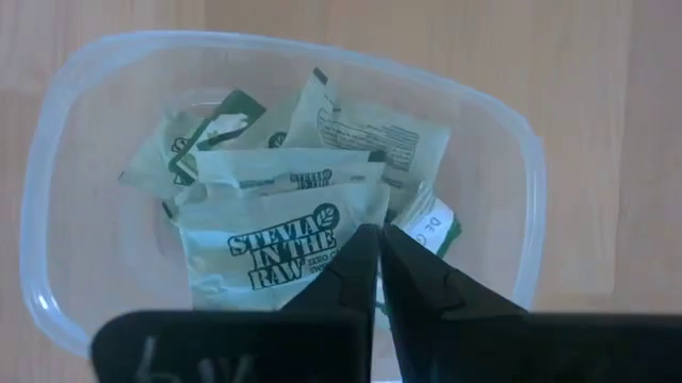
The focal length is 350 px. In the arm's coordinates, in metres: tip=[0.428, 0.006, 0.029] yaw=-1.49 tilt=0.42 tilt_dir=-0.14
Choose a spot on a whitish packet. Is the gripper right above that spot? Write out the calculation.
Whitish packet: pixel (261, 243)
Spot straight below the gripper: (357, 240)
Error right in the picture ~ -0.034 m
Error up in the picture ~ 0.003 m
Picture right, in the arm's axes = (cos(yaw), sin(yaw)) = (cos(-1.49), sin(-1.49)) = (0.081, -0.997)
Picture up, in the arm's axes = (-sin(yaw), cos(yaw)) = (0.997, 0.081)
Move = error right * picture right + error up * picture up = -0.034 * (0.081, -0.997) + 0.003 * (0.997, 0.081) = (0.000, 0.034) m
Target = tip + move = (0.428, 0.006) + (0.000, 0.034) = (0.428, 0.040) m
Length of the move = sqrt(0.000**2 + 0.034**2) = 0.034 m
Lined up (within 0.02 m)? 0.034 >= 0.02, so no
